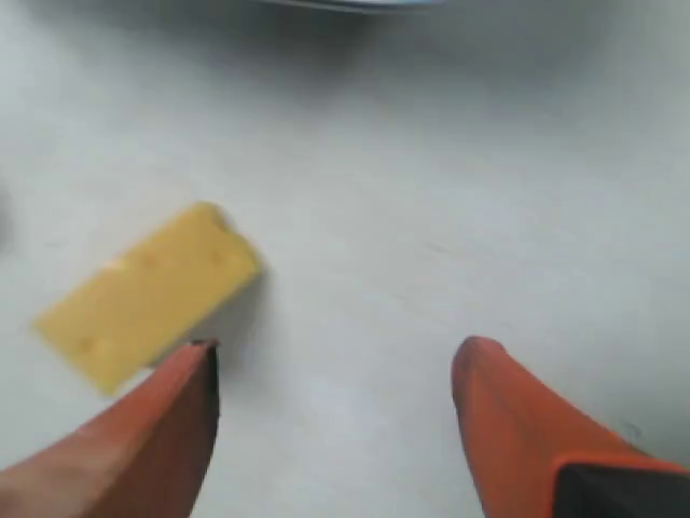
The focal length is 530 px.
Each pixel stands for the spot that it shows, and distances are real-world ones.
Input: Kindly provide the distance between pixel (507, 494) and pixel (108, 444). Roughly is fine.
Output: roughly 7 cm
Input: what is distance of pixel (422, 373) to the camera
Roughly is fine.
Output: The depth is 20 cm.
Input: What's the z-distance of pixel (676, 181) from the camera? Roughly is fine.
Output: It's about 18 cm away.
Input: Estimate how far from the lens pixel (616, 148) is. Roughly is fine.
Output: It's roughly 18 cm from the lens.
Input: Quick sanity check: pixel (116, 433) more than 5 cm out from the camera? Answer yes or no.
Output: yes
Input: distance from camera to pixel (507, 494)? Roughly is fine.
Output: Around 9 cm.
